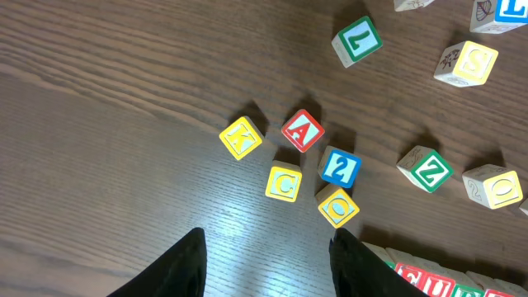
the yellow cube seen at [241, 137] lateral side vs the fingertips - left
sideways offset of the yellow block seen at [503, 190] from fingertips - 218 mm right
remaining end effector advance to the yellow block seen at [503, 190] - 131 mm
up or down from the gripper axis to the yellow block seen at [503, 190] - down
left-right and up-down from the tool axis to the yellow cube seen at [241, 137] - 22 mm left, 27 mm down
